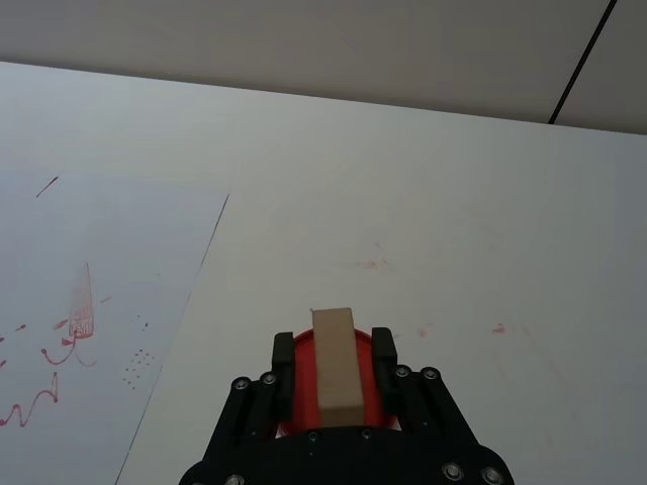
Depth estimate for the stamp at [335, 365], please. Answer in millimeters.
150 millimeters
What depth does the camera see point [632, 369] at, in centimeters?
22 centimeters
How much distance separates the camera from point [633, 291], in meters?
0.25 meters
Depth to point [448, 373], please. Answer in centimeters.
21 centimeters
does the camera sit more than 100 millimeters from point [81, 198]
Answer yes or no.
yes
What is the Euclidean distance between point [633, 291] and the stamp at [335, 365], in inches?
8 inches
